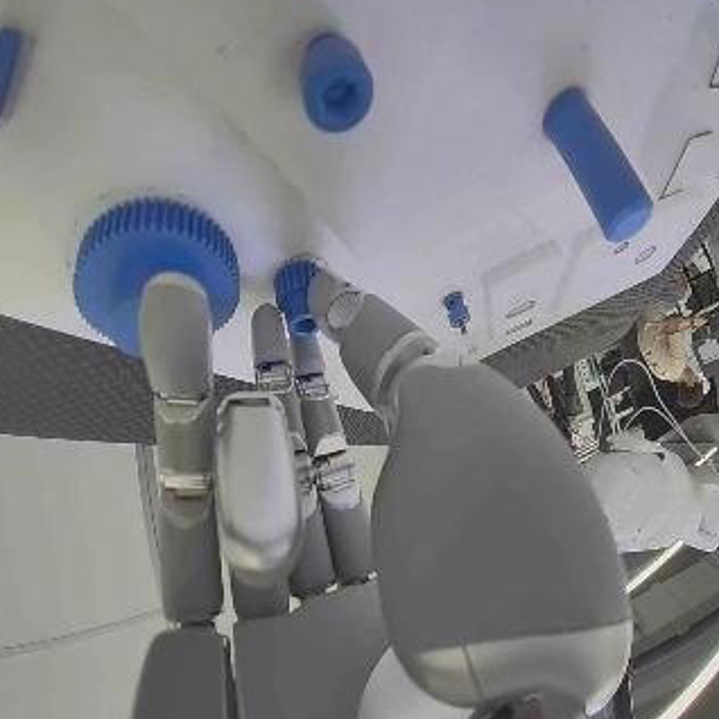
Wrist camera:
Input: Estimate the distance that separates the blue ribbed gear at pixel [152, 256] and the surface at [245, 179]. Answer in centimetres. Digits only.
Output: 3.4
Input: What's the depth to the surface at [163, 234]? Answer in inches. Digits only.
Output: 3.1
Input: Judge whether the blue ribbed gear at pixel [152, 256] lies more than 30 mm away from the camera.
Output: yes
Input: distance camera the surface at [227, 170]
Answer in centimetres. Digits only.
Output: 8.3
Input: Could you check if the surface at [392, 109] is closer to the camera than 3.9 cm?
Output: no
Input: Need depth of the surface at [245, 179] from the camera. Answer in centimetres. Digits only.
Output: 8.8
